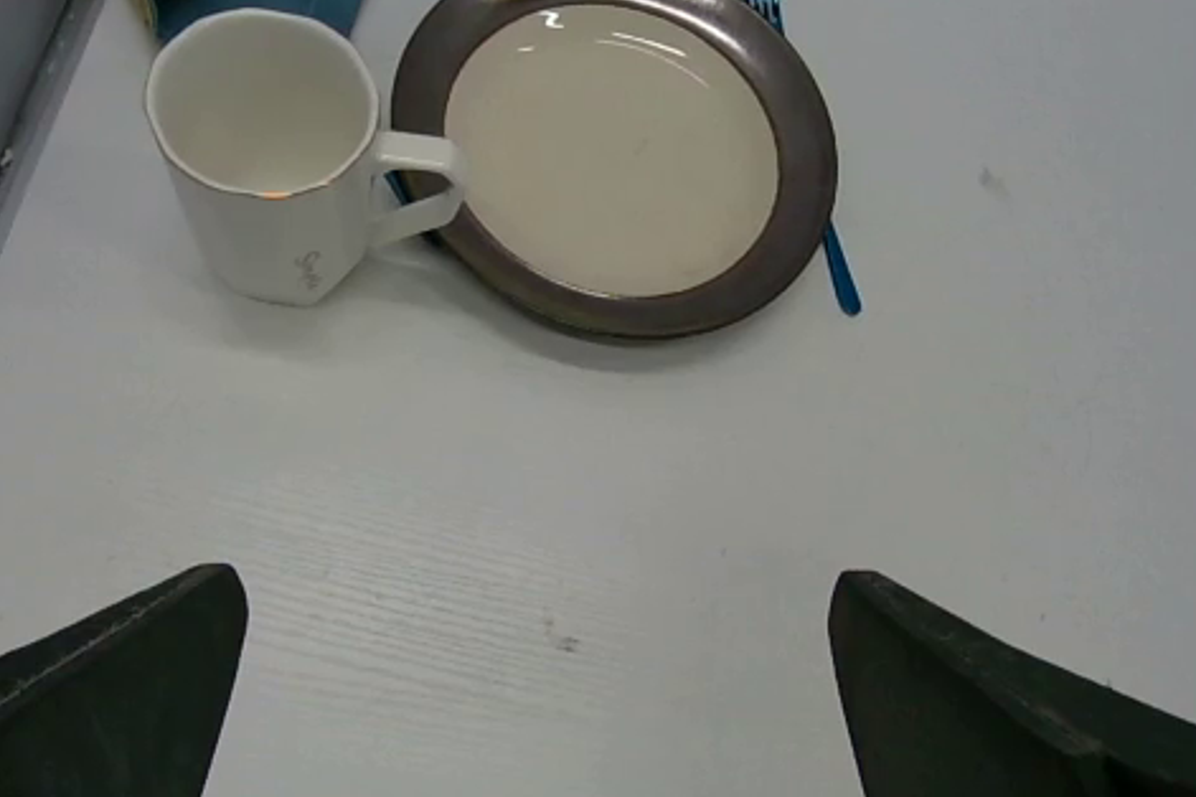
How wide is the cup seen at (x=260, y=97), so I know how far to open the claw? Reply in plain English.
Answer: The span of the cup seen at (x=260, y=97) from edge to edge is 82 millimetres.
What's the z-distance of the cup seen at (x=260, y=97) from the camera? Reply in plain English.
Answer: The distance from the camera to the cup seen at (x=260, y=97) comes out to 385 millimetres.
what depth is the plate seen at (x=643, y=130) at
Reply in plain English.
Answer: The estimated depth of the plate seen at (x=643, y=130) from the camera is 515 millimetres.
